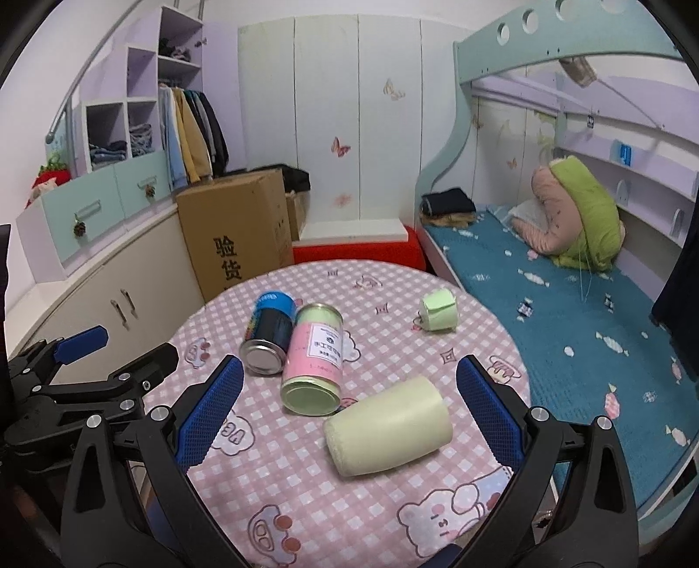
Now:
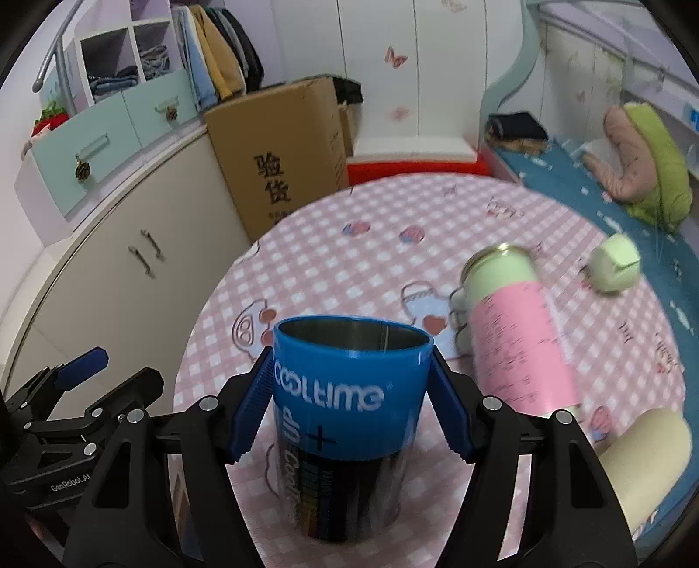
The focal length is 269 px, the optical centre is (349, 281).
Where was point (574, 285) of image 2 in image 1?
[404, 328]
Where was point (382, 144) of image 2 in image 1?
[325, 229]
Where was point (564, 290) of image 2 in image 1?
[392, 332]
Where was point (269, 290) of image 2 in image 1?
[207, 333]
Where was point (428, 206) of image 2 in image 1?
[313, 284]
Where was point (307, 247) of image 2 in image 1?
[233, 310]
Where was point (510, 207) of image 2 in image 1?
[373, 281]
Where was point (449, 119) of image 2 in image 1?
[387, 202]
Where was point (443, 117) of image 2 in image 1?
[381, 200]
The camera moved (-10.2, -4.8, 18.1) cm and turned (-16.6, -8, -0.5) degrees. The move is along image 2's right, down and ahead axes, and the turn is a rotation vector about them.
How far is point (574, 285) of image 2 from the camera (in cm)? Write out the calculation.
Same point in image 1: (404, 328)
Lens distortion: too large to triangulate
Depth: about 21.4 cm
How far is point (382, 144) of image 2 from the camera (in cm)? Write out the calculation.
Same point in image 1: (325, 229)
Lens distortion: too large to triangulate
Depth: about 132.6 cm
